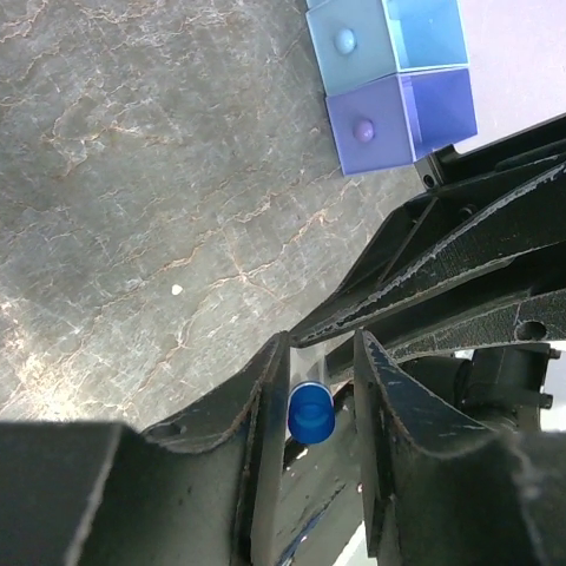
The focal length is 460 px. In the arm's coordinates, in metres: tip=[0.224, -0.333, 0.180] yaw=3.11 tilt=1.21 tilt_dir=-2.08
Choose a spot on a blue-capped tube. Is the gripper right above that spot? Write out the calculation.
Blue-capped tube: at (309, 414)
Where the gripper would land: (92, 339)
Error right in the picture ≈ -0.019 m (as if seen from straight overhead; perspective puts the point's pixel right of the landing spot)
Error up in the picture ≈ -0.019 m
Picture right, in the arm's axes = (cos(yaw), sin(yaw)) = (cos(3.11), sin(3.11)) = (-1.000, 0.032)
Picture up, in the arm's axes = (-sin(yaw), cos(yaw)) = (-0.032, -1.000)
Move = error right × picture right + error up × picture up = -0.019 × (-1.000, 0.032) + (-0.019) × (-0.032, -1.000) = (0.020, 0.018) m
Target = tip + move = (0.224, -0.333) + (0.020, 0.018) = (0.244, -0.315) m
Distance to move = √(0.020² + 0.018²) = 0.027 m
Lined up (within 0.02 m)? 0.027 ≥ 0.02, so no
